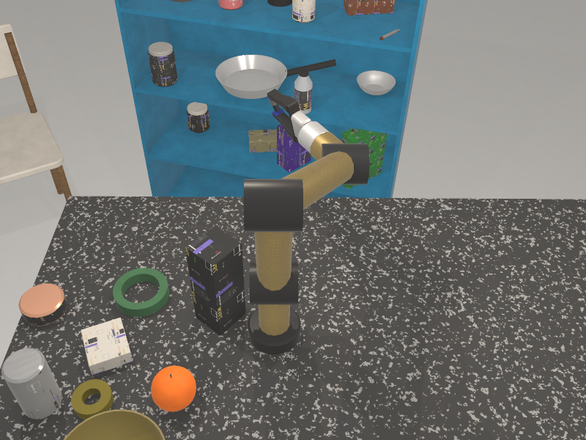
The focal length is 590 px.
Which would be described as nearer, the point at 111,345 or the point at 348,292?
the point at 111,345

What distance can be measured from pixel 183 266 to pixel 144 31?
103.0 cm

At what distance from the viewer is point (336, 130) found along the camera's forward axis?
2241 millimetres

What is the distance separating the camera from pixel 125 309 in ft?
3.813

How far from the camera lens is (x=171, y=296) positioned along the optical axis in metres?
1.212

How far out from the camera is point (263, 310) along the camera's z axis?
3.494 ft

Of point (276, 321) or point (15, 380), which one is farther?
point (276, 321)

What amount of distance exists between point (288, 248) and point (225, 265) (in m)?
0.162

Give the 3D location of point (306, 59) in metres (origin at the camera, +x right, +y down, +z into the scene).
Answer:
(0.048, -0.562, 2.073)

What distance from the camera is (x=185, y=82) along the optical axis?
200.6 centimetres

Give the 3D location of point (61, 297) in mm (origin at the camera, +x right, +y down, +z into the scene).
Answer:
(-456, 152, 1161)

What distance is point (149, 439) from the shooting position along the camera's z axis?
0.963 meters

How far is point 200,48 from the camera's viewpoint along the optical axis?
2.152 meters

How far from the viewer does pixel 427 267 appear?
1.284 metres

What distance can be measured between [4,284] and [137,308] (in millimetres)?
1560

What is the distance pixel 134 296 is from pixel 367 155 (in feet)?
1.813

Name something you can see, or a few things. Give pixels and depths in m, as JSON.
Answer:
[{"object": "box", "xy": [106, 346], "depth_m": 1.085}, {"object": "can", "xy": [43, 304], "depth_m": 1.147}]
